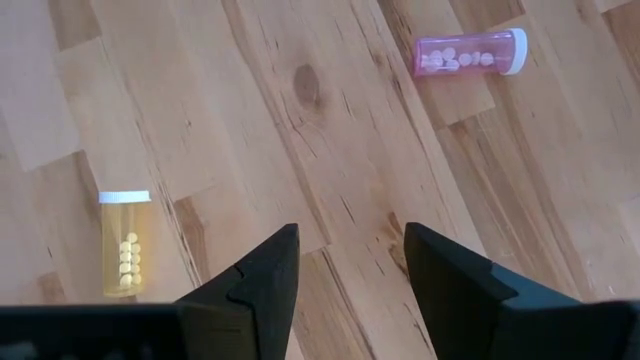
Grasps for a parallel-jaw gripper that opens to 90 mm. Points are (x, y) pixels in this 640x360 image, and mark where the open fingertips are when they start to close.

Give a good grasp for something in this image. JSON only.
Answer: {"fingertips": [[392, 58], [530, 70]]}

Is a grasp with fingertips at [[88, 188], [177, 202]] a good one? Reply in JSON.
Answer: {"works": true}

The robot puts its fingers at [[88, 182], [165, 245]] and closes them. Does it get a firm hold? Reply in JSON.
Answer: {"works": true}

